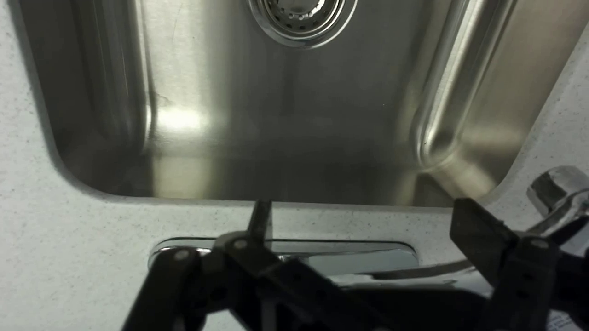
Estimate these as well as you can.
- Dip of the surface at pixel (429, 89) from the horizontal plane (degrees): 38°
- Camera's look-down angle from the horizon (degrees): 59°
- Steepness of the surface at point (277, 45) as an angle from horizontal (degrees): 1°
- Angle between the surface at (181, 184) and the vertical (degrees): 10°
